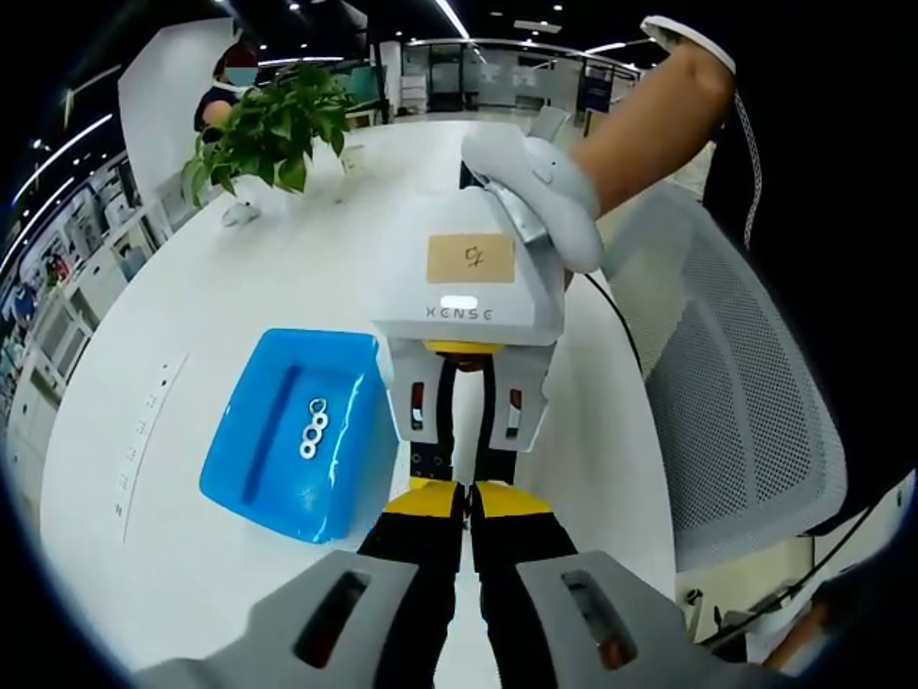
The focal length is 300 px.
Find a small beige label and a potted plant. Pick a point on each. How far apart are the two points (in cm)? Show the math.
Small beige label: at (456, 257), depth ≈ 8.7 cm
Potted plant: at (268, 132), depth ≈ 34.2 cm
Difference in the image plane ≈ 48.1 cm
Depth difference = 34.2 − 8.7 = 25.5 cm
Total distance = √(difference in the image plane² + depth difference²) = √(48.1² + 25.5²) = 54.4 cm
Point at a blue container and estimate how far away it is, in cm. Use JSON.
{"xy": [256, 474], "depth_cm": 20.3}
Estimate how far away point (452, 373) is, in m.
0.17
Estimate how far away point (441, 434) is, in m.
0.16
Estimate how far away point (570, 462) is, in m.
0.23
